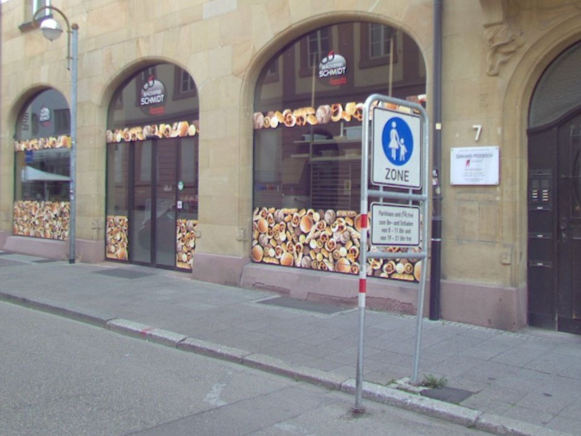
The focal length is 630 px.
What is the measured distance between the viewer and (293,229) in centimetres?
898

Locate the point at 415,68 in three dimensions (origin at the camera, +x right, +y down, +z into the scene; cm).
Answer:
(232, -271, 1175)

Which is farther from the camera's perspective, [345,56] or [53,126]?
[53,126]

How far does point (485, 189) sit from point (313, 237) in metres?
2.63

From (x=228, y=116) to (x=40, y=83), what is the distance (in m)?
6.20

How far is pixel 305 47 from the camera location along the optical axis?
10059mm

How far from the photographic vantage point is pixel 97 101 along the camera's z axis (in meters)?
12.0

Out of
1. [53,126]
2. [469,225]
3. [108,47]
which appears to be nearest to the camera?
[469,225]

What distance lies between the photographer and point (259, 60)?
9.16 meters

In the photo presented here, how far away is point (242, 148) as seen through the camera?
30.7 feet

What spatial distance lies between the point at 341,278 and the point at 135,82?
7154 millimetres

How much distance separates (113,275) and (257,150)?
3.46 meters

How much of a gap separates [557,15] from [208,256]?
5.85m

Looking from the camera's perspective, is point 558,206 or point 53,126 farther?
point 53,126

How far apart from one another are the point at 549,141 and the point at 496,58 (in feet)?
3.30

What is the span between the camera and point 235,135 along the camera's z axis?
9441mm

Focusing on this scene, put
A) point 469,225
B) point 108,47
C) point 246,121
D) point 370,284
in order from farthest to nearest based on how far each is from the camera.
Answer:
1. point 108,47
2. point 246,121
3. point 370,284
4. point 469,225

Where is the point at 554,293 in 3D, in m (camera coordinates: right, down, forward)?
(2.72, 0.75, 6.72)

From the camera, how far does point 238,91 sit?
9380mm

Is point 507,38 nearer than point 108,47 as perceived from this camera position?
Yes

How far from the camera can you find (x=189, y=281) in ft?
33.0

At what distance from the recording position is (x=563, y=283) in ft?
21.9

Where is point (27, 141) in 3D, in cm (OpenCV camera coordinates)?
(-647, -183, 1519)
